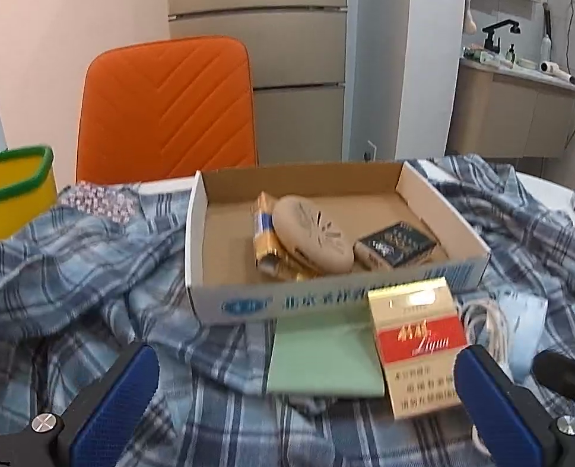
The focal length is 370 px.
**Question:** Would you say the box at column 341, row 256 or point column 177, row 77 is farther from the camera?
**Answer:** Point column 177, row 77

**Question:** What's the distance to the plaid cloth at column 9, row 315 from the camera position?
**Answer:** About 6.8 in

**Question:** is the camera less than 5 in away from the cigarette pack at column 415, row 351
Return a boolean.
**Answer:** False

